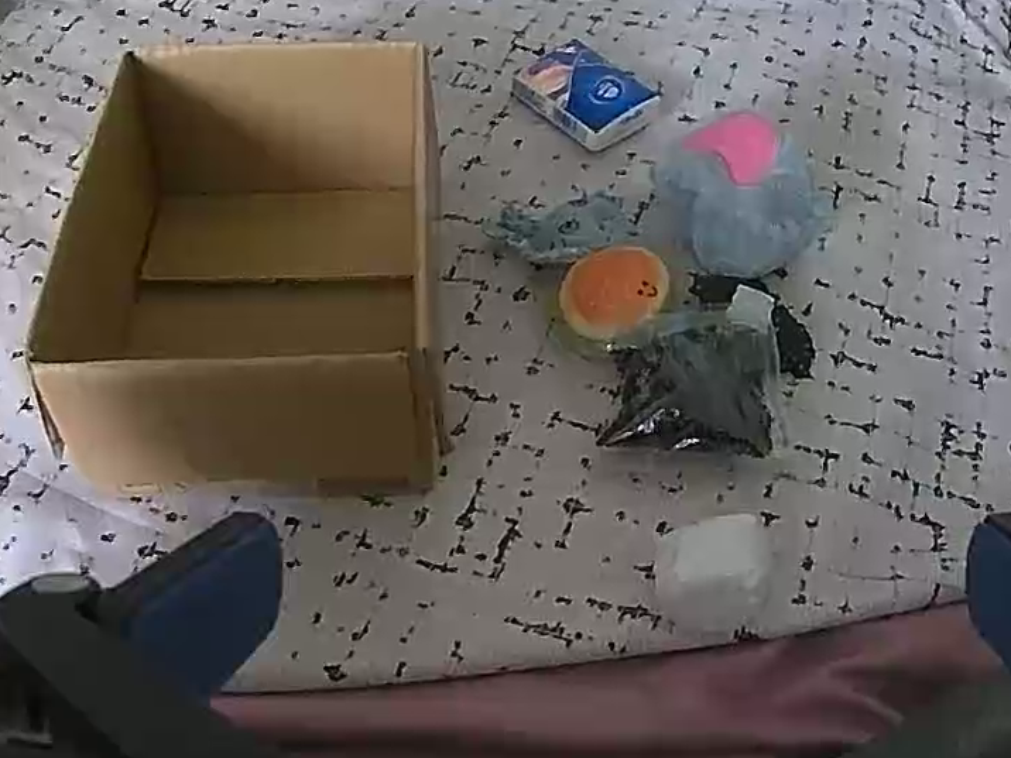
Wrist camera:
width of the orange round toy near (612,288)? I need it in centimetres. 5.6 centimetres
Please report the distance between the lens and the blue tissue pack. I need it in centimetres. 59.9 centimetres
